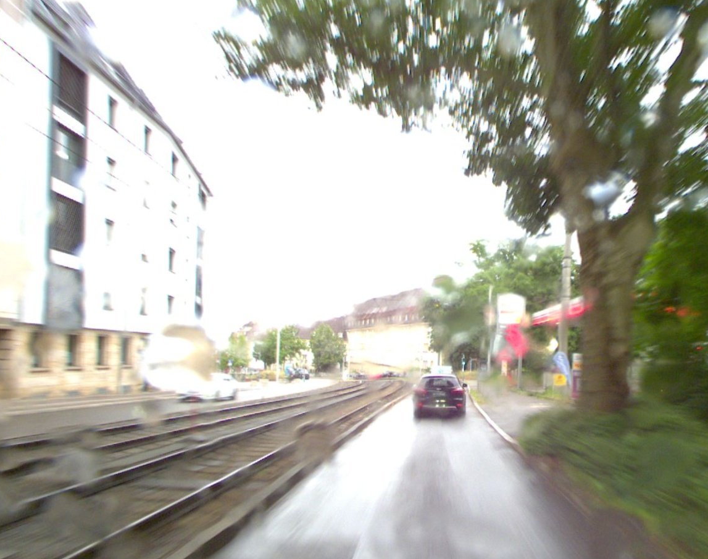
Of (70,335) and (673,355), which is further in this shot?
(70,335)

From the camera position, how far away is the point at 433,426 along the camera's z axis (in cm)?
1596

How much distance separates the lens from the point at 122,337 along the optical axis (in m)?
34.0

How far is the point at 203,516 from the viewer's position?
20.6 ft

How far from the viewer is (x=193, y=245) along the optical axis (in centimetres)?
4855

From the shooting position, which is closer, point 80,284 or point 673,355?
point 673,355

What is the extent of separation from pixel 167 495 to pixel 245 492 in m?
0.98

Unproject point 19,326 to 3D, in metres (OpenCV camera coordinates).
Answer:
(-13.39, 2.08, 26.13)

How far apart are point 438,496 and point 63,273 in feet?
87.0

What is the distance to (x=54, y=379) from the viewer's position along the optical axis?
2810 centimetres

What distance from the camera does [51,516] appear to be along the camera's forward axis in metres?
6.40

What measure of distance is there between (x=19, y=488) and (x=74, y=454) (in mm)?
2655

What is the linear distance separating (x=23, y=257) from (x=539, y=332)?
45693 millimetres

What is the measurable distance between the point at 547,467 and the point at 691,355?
26.5 feet

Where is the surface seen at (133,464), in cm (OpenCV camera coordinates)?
(-347, 296, 973)

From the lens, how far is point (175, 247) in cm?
4264

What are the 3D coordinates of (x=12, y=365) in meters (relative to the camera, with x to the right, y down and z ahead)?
(-13.47, 3.58, 25.53)

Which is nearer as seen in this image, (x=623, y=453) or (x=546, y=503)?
(x=623, y=453)

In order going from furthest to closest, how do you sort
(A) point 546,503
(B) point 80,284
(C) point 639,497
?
(B) point 80,284, (A) point 546,503, (C) point 639,497

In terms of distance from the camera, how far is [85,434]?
13.5 meters

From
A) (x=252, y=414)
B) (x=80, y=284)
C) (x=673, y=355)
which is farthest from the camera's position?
(x=80, y=284)

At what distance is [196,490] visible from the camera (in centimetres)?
717

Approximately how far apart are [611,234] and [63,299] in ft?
86.0
